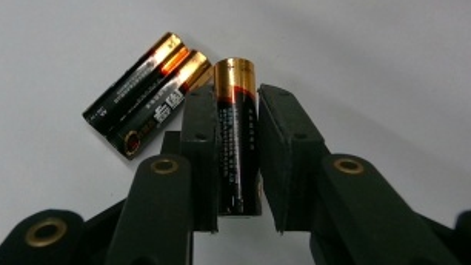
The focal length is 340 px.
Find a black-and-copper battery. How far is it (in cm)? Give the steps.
Pixel: (239, 202)
Endpoints: (234, 59), (240, 214)
Size in pixels = √((240 - 234)² + (214 - 59)²) = 155 px
Actual size ≈ 4.1 cm
Depth = focal length · actual size / size in pixels = 340 · 4.1 / 155 = 9.0 cm
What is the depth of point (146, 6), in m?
0.164
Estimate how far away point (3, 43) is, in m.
0.168
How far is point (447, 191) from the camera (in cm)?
10.9
